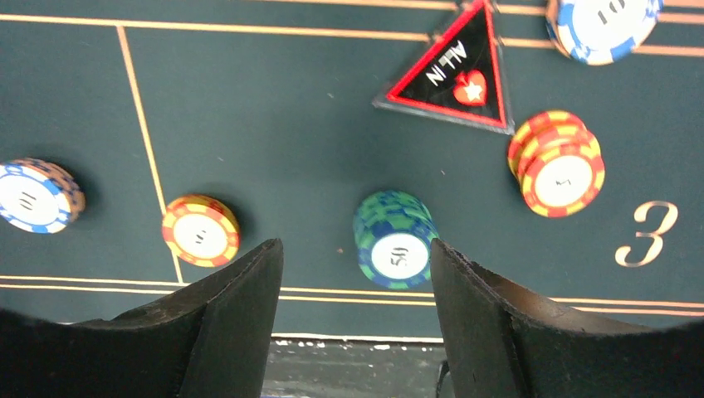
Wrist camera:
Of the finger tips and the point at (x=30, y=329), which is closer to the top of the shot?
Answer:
The finger tips
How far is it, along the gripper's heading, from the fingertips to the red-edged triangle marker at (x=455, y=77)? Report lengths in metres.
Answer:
0.07 m
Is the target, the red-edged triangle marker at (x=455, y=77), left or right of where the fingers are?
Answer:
Right
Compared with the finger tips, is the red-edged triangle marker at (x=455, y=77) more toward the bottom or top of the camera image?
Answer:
Top
